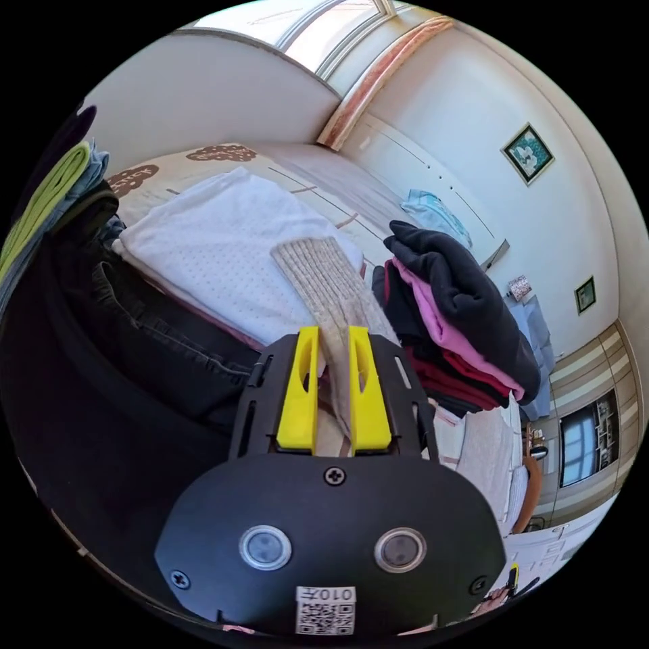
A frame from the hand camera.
**Is it the case that the point at 458,210 is closer to the camera than the point at 391,403?**
No

**Is it the case that the point at 276,436 is closer to the camera than the point at 453,455?**
Yes

**Is it the case that the point at 460,226 is closer to the camera than the point at 406,481?**
No

